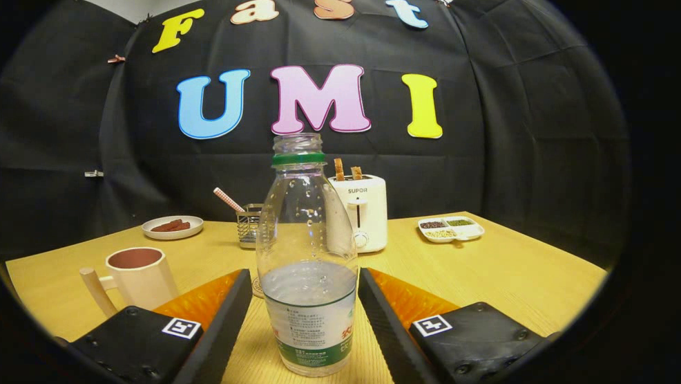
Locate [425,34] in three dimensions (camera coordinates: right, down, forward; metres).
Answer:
(0.434, -0.803, 0.733)

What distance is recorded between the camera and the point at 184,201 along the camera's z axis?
0.746m

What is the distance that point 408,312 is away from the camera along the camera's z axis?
92 millimetres

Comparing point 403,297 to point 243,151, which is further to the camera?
point 243,151

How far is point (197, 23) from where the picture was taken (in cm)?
62.8

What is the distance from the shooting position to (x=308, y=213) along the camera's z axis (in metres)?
0.121

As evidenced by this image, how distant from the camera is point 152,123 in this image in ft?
2.213

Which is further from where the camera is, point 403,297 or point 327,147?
point 327,147

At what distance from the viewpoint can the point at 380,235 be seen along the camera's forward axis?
0.429m

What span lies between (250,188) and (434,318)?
74.4 cm

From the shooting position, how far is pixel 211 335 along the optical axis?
6.4cm

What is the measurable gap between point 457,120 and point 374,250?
2.252ft

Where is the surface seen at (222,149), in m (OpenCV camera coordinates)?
(-0.411, -0.169, 0.705)

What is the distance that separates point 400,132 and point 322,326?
0.745m

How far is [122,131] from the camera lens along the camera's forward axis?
2.192 ft

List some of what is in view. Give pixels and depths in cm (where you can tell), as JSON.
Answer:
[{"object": "clear plastic bottle", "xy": [307, 268]}, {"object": "white toaster", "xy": [361, 212], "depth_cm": 41.0}, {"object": "wooden table", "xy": [507, 281]}, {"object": "cream cup", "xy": [139, 275]}, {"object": "wire holder", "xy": [248, 225]}, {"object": "coaster", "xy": [255, 286]}]

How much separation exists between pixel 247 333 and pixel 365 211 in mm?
299

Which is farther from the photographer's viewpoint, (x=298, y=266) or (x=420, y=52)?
(x=420, y=52)
